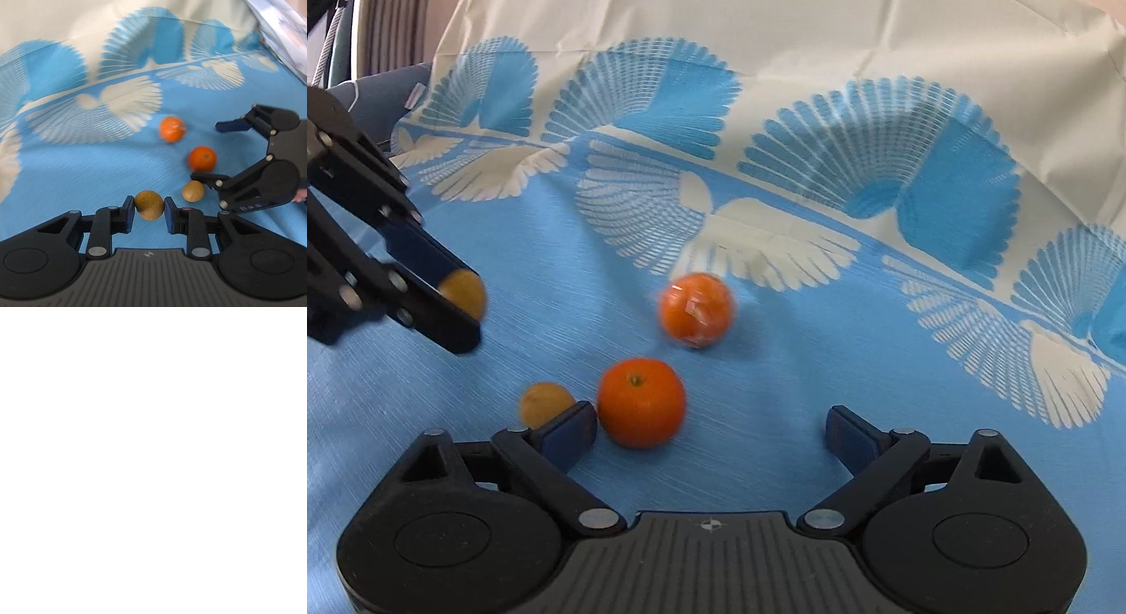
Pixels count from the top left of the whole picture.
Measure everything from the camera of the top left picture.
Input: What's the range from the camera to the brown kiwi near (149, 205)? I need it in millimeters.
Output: 130 millimeters
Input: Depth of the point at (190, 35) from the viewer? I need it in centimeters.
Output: 39.7 centimeters
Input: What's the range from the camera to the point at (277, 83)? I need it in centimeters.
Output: 39.9 centimeters
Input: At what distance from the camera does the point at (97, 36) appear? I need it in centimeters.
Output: 26.2 centimeters
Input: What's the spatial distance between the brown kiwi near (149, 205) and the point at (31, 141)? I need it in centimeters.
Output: 23.6 centimeters
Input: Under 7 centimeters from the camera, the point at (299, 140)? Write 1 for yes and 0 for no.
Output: 0
